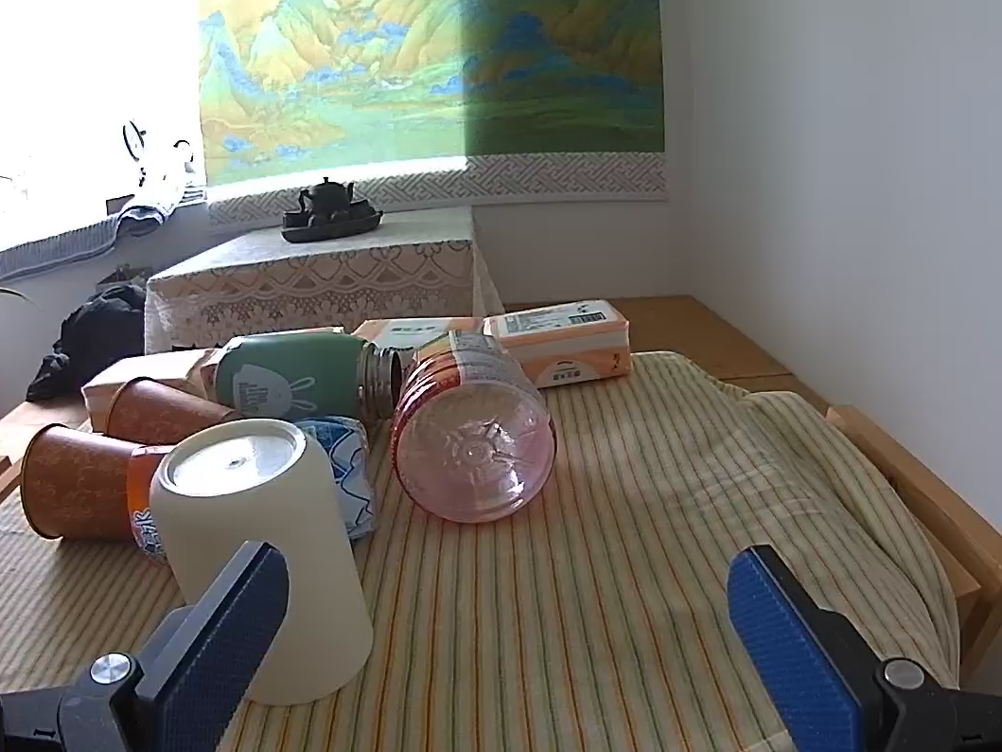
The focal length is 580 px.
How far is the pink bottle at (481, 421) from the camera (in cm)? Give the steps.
True span ≈ 8.1 cm
Edge pixels: (401, 481), (532, 384)
Span in the image = sqrt((532 - 401)^2 + (481 - 384)^2) = 163 px
Depth = focal length * true span / span in the image = 580 * 8.1 / 163 = 28.8 cm
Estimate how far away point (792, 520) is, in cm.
27.5
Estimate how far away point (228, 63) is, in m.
1.51
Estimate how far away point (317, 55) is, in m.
1.53
